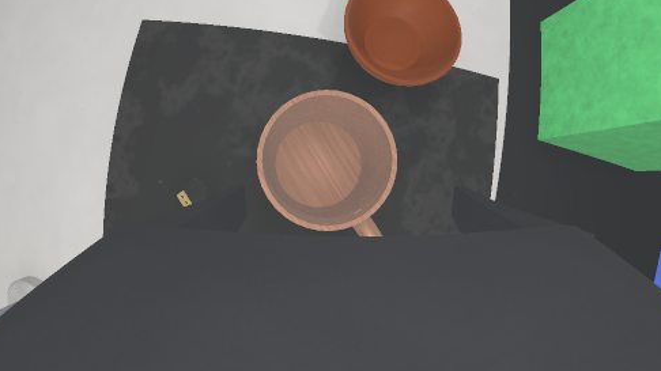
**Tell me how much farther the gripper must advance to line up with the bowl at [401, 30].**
About 0.173 metres along the axis.

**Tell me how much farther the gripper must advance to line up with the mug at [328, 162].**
About 0.128 metres along the axis.

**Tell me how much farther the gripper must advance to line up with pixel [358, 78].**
About 0.157 metres along the axis.

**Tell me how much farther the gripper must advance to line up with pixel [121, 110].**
About 0.116 metres along the axis.

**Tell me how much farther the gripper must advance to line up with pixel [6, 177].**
About 0.073 metres along the axis.

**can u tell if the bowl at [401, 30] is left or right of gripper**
Confirmed: right.

